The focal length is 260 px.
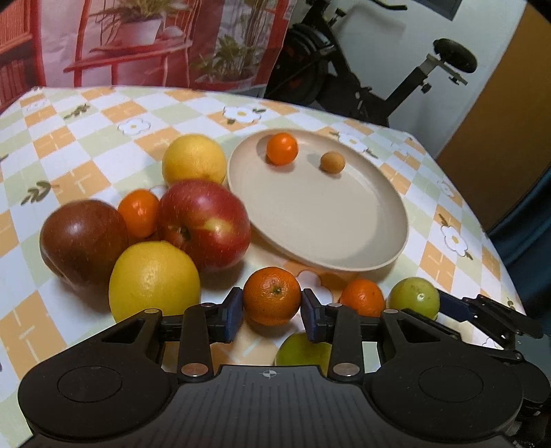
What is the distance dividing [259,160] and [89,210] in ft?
0.61

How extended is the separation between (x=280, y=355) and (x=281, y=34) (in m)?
1.29

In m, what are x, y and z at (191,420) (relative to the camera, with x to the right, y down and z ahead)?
(-0.017, 0.040, 0.043)

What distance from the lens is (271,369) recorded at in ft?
0.21

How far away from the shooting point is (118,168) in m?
0.23

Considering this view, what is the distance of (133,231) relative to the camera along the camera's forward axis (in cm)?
16.3

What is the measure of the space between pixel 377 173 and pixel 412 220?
7.7 cm

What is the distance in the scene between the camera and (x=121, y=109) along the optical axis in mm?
292

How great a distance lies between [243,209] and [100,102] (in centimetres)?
32.7

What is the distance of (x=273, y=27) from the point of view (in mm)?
886

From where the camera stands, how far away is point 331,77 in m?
1.07

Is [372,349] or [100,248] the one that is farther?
[372,349]

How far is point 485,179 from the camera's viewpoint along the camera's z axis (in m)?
0.59

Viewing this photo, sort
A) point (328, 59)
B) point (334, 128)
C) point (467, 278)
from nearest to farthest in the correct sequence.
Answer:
1. point (467, 278)
2. point (334, 128)
3. point (328, 59)

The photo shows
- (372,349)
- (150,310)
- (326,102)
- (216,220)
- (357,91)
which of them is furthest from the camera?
(326,102)

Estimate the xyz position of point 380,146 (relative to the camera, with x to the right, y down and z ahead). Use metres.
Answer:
(0.197, -0.155, 0.412)

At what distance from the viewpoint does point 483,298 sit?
0.585 ft

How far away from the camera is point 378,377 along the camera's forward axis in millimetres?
55

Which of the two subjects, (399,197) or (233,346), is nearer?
(233,346)

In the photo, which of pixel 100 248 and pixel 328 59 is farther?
pixel 328 59

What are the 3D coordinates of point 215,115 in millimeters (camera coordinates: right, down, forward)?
(-77, -163, 329)

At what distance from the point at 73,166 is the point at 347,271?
0.29 metres

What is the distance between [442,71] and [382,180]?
1.21 meters
